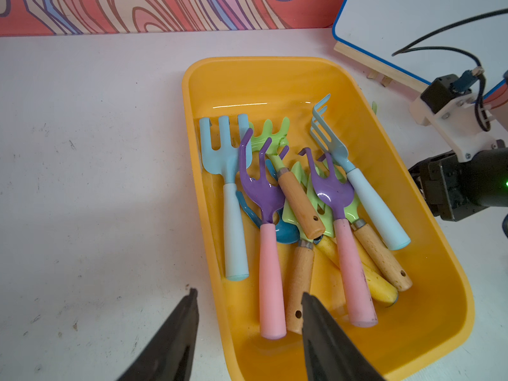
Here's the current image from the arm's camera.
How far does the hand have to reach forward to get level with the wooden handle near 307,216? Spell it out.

Thirteen centimetres

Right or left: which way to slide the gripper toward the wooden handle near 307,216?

Right

